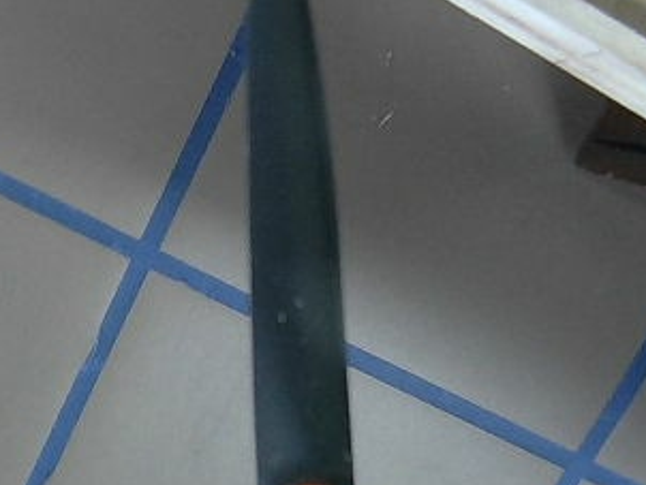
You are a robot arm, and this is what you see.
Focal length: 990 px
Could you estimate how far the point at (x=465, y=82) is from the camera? It's 18.4 inches away.
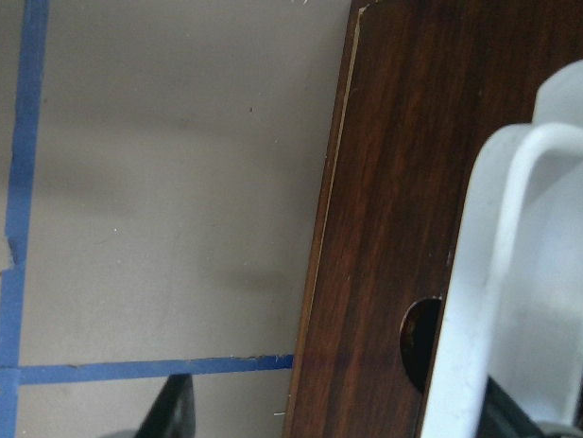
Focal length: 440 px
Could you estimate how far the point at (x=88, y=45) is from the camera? It's 8.3 inches away.
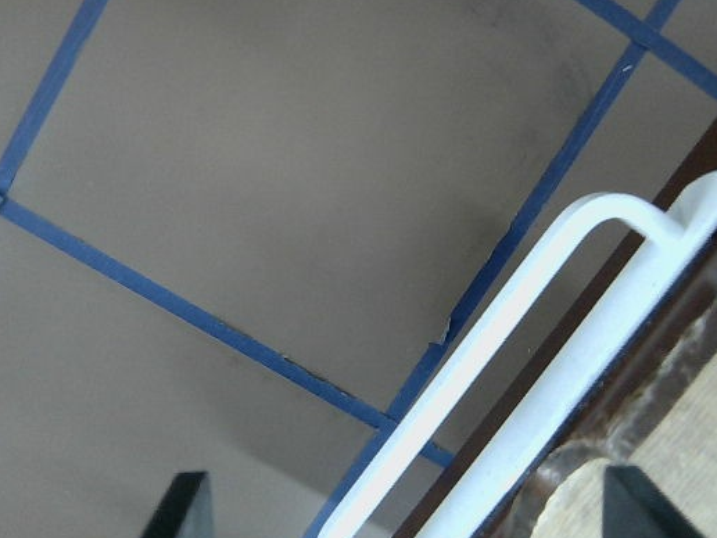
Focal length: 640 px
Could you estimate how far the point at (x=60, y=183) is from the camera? It's 12.7 inches away.
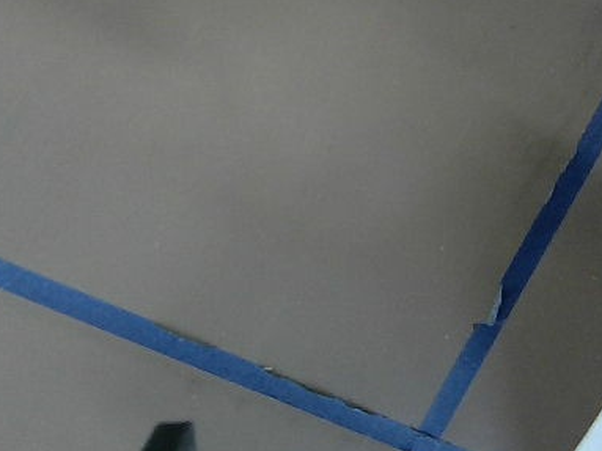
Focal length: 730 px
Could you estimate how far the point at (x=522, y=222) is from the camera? It's 10.5 inches away.
